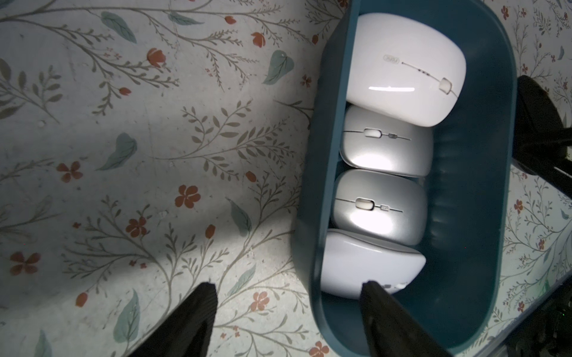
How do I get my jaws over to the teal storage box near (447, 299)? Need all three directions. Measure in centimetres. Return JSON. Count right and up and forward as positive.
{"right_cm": 13.7, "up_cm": -7.4, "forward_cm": 4.5}

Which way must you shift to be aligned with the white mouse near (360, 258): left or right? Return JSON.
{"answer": "right"}

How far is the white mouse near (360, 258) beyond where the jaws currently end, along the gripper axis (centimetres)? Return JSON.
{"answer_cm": 4.4}

